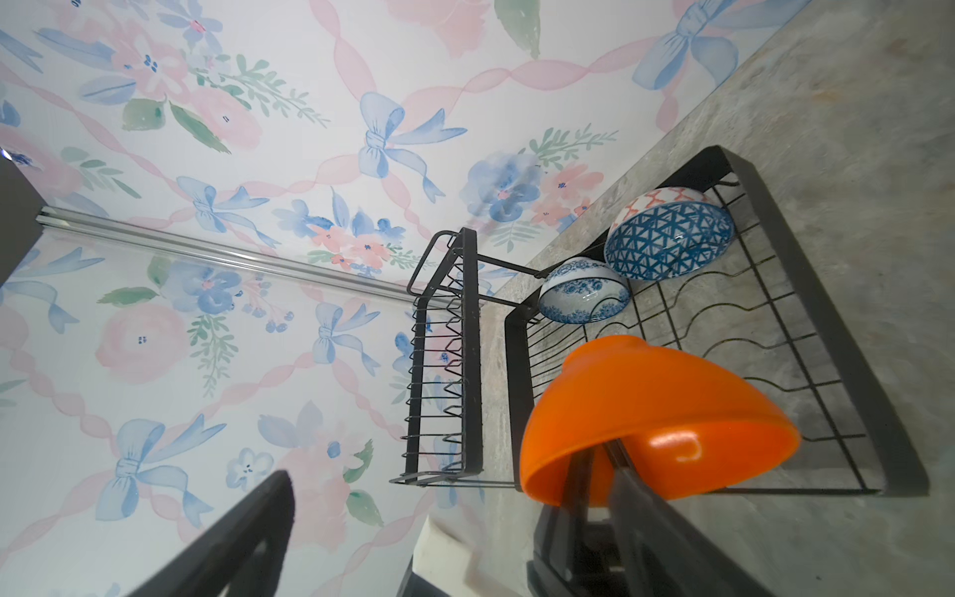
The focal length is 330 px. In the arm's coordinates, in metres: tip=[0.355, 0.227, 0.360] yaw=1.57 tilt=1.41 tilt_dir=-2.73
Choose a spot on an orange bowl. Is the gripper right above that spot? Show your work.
Orange bowl: pixel (724, 440)
Where the gripper would land: (448, 490)
Offset right in the picture: about -0.012 m (as if seen from straight overhead; perspective puts the point's pixel right of the landing spot)
Offset up in the picture: about 0.032 m
Picture right, in the arm's axes = (cos(yaw), sin(yaw)) = (cos(1.57), sin(1.57)) = (0.001, 1.000)
Picture up, in the arm's axes = (-sin(yaw), cos(yaw)) = (-1.000, 0.001)
Move = offset right * picture right + offset up * picture up = -0.012 * (0.001, 1.000) + 0.032 * (-1.000, 0.001) = (-0.032, -0.012) m
Target = tip + move = (0.355, 0.227) + (-0.032, -0.012) = (0.323, 0.215) m
Length of the move = sqrt((-0.032)^2 + (-0.012)^2) = 0.034 m
Lined up (within 0.02 m)? 0.034 >= 0.02, so no
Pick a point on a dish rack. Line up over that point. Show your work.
Dish rack: pixel (751, 314)
Where the gripper would land: (448, 490)
Offset right in the picture: about -0.036 m (as if seen from straight overhead; perspective puts the point's pixel right of the landing spot)
Offset up in the picture: about 0.170 m
Picture right, in the arm's axes = (cos(yaw), sin(yaw)) = (cos(1.57), sin(1.57)) = (0.001, 1.000)
Picture up, in the arm's axes = (-sin(yaw), cos(yaw)) = (-1.000, 0.001)
Move = offset right * picture right + offset up * picture up = -0.036 * (0.001, 1.000) + 0.170 * (-1.000, 0.001) = (-0.170, -0.036) m
Target = tip + move = (0.355, 0.227) + (-0.170, -0.036) = (0.185, 0.191) m
Length of the move = sqrt((-0.170)^2 + (-0.036)^2) = 0.174 m
Lined up already (within 0.02 m)? 0.174 >= 0.02, so no
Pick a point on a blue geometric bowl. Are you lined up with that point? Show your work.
Blue geometric bowl: pixel (671, 231)
Where the gripper would land: (448, 490)
Offset right in the picture: about -0.046 m (as if seen from straight overhead; perspective puts the point's pixel right of the landing spot)
Offset up in the picture: about 0.281 m
Picture right, in the arm's axes = (cos(yaw), sin(yaw)) = (cos(1.57), sin(1.57)) = (0.001, 1.000)
Picture up, in the arm's axes = (-sin(yaw), cos(yaw)) = (-1.000, 0.001)
Move = offset right * picture right + offset up * picture up = -0.046 * (0.001, 1.000) + 0.281 * (-1.000, 0.001) = (-0.281, -0.046) m
Target = tip + move = (0.355, 0.227) + (-0.281, -0.046) = (0.074, 0.181) m
Length of the move = sqrt((-0.281)^2 + (-0.046)^2) = 0.285 m
Lined up (within 0.02 m)? 0.285 >= 0.02, so no
